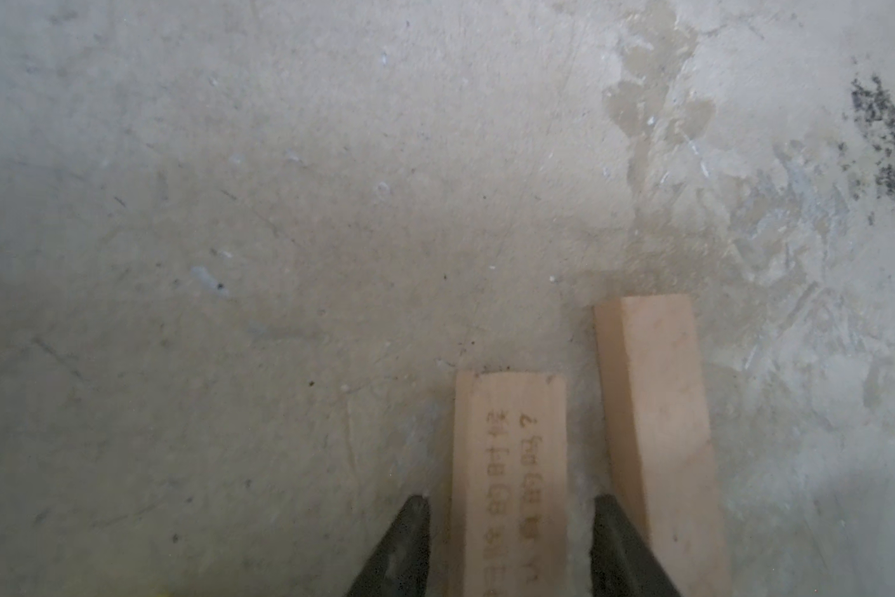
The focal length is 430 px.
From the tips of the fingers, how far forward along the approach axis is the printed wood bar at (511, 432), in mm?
11 mm

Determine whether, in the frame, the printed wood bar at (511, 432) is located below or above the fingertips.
above

